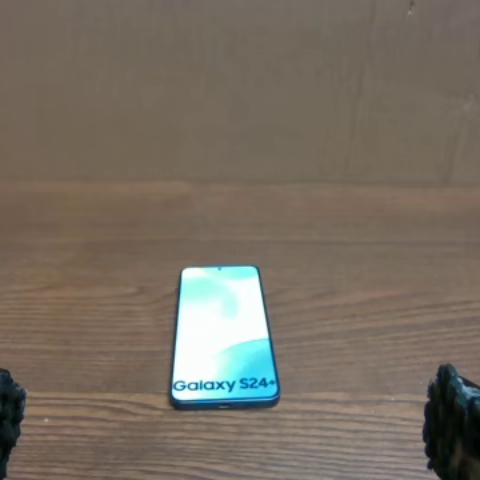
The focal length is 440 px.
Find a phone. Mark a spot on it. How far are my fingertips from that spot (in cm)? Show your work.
Where the fingertips would meet: at (224, 394), depth ≈ 9.5 cm
Phone: at (223, 366), depth ≈ 30.9 cm
Forward = object depth - fingertip depth = 30.9 - 9.5 = 21.4 cm
Right of the fingertips ≈ -0.3 cm
Down from the fingertips ≈ 5.6 cm
Straight-line distance = √(forward² + right² + down²) = √(21.4² + (-0.3)² + 5.6²) = 22.1 cm
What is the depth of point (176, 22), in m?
0.522
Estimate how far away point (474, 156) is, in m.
0.601
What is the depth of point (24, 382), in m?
0.305
